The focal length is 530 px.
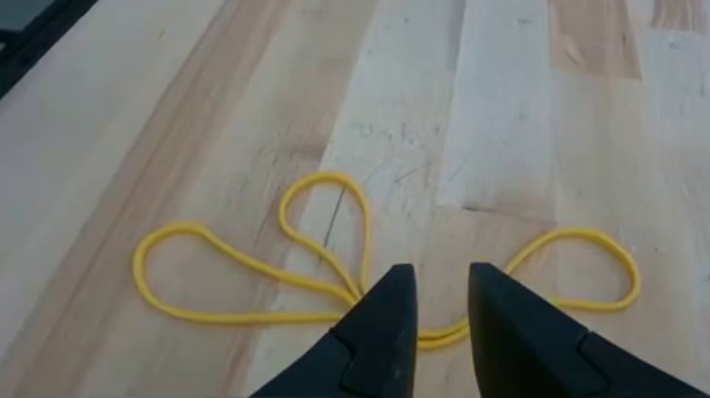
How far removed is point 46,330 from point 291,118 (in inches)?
4.51

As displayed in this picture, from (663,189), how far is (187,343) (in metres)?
0.178

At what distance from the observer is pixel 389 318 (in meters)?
0.081

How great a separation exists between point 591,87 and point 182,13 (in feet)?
0.663

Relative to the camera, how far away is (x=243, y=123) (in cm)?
22.6

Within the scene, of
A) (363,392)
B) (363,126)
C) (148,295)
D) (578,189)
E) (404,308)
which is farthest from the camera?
(363,126)

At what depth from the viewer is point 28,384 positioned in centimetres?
15.9

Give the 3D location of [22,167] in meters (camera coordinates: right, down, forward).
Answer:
(-0.124, -0.012, 0.212)

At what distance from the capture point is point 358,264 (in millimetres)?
181

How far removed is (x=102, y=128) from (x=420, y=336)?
15.3 centimetres

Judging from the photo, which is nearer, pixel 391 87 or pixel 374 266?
pixel 374 266

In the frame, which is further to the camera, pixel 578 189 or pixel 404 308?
pixel 578 189

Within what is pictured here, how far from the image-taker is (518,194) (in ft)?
0.653

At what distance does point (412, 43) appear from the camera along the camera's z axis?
26.1 cm

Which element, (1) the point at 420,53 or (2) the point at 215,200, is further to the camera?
(1) the point at 420,53

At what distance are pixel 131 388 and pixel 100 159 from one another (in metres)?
0.096

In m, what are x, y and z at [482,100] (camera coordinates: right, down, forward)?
(0.056, -0.043, 0.233)

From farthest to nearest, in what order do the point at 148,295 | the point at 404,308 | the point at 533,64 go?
the point at 533,64 → the point at 148,295 → the point at 404,308

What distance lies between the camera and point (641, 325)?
163 millimetres

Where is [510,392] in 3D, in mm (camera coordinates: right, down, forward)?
(24, 30, 80)

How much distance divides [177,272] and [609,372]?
14.8 cm

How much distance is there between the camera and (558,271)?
17.7 cm

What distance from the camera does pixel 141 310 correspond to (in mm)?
173
